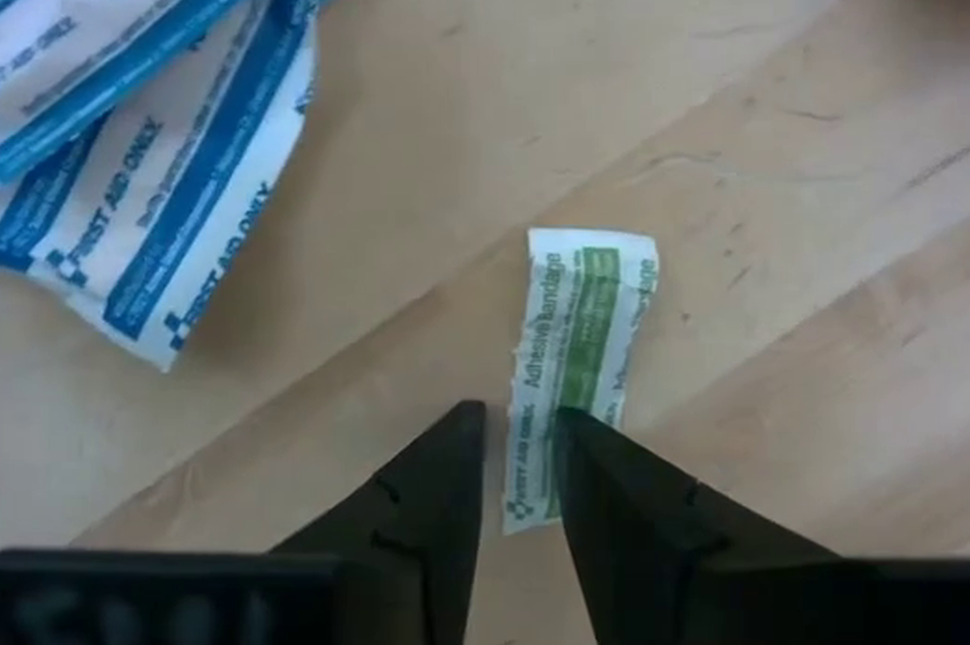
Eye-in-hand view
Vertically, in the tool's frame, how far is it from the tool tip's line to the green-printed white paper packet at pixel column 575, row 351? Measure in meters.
up by 0.017 meters
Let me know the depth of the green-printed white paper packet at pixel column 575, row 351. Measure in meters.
about 0.101 meters
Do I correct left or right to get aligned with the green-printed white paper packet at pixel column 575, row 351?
right
